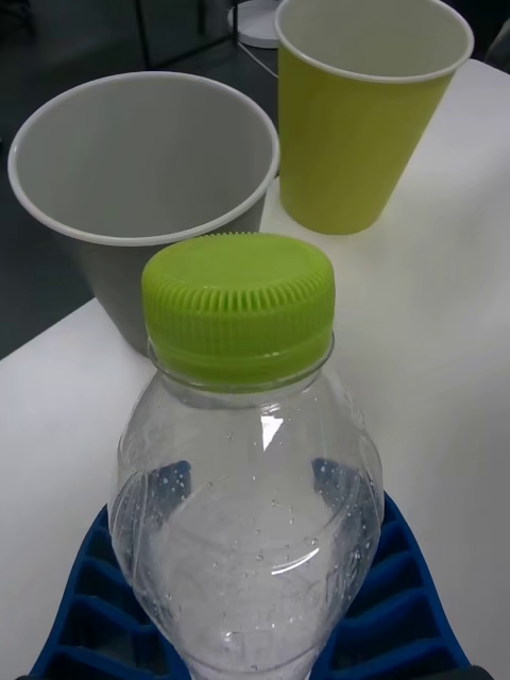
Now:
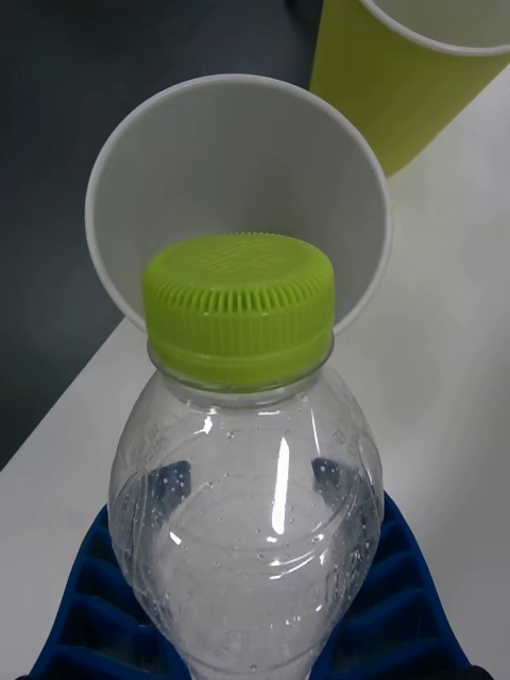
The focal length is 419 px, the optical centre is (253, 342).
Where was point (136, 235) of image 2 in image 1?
[78, 195]
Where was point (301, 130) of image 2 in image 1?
[225, 122]
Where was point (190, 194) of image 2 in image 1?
[146, 194]
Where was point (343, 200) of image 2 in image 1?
[256, 177]
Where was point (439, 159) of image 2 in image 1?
[400, 227]
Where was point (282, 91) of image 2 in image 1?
[207, 86]
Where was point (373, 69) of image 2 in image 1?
[304, 105]
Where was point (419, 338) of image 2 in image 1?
[365, 372]
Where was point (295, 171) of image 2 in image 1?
[229, 169]
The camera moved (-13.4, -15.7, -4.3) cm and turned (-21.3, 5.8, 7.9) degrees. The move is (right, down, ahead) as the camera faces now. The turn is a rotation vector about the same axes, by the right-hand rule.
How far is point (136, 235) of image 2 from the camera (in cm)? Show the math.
Match in image 1: (78, 195)
Lens distortion: small
Corrected for the turn = (78, 195) rotated by (21.3, -5.8, -7.9) degrees = (-62, 6)
Shift in y = 6 − 235 = -229 px
Pixels from centre = 6 − 342 = -336 px
Depth = (focal length × move down − pixels from centre × move ahead) / shift = (419 × (-15.7) − (-336) × (-4.3)) / (-229) = (-6578.3 − 1444.8) / (-229) = -8023.1 / (-229) = 35.0 cm
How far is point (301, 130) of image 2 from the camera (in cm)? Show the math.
Match in image 1: (225, 122)
Lens distortion: small
Corrected for the turn = (225, 122) rotated by (21.3, -5.8, -7.9) degrees = (109, -135)
Shift in y = -135 − 130 = -265 px
Pixels from centre = -135 − 342 = -477 px
Depth = (focal length × move down − pixels from centre × move ahead) / shift = (419 × (-15.7) − (-477) × (-4.3)) / (-265) = (-6578.3 − 2051.1) / (-265) = -8629.4 / (-265) = 32.6 cm
